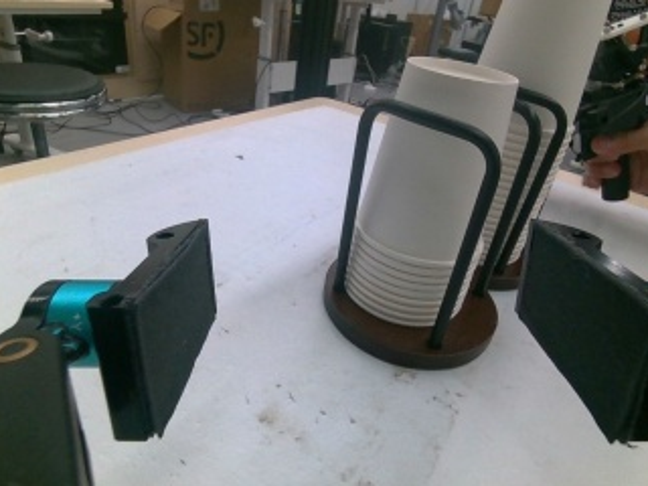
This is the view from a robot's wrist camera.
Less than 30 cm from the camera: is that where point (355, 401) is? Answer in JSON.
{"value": true}
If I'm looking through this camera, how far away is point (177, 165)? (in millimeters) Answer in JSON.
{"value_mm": 414}
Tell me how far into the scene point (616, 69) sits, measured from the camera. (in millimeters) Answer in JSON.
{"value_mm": 373}
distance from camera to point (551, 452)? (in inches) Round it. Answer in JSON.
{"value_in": 8}
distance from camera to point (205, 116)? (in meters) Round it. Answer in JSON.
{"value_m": 2.49}
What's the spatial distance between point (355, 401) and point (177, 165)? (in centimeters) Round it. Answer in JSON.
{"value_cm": 29}
